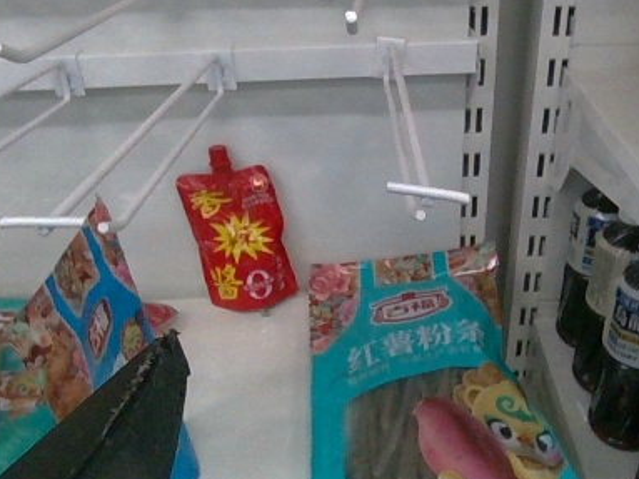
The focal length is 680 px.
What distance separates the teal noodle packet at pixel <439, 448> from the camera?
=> 0.488m
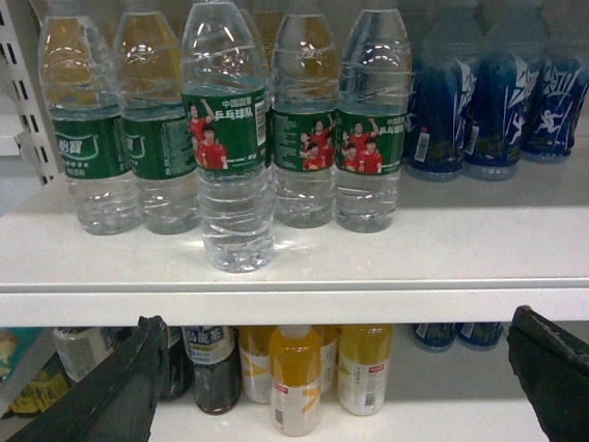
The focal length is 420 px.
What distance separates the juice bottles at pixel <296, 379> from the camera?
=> 0.482m
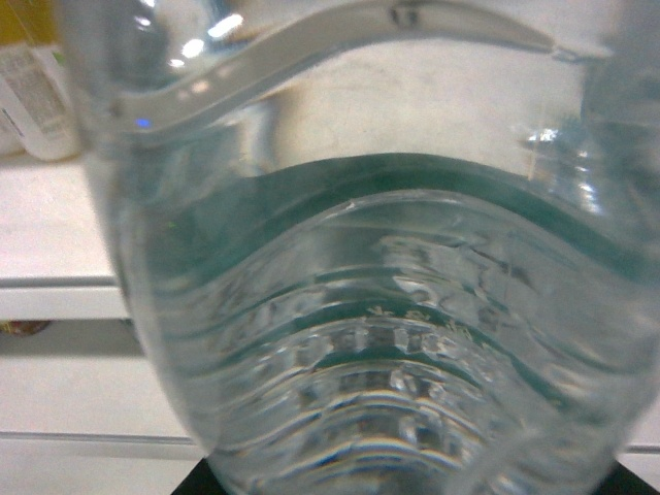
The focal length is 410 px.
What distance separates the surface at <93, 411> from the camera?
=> 0.533m
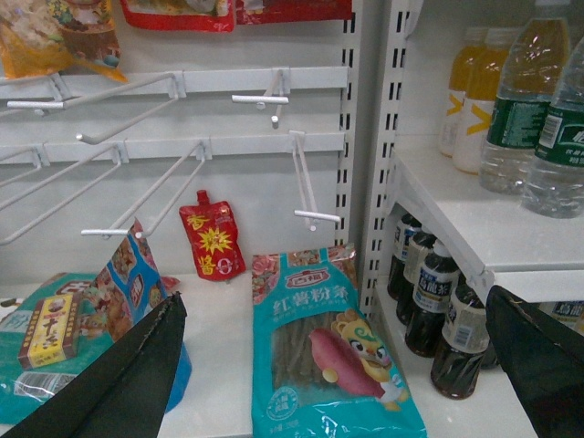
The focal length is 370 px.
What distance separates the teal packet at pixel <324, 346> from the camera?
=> 0.502m
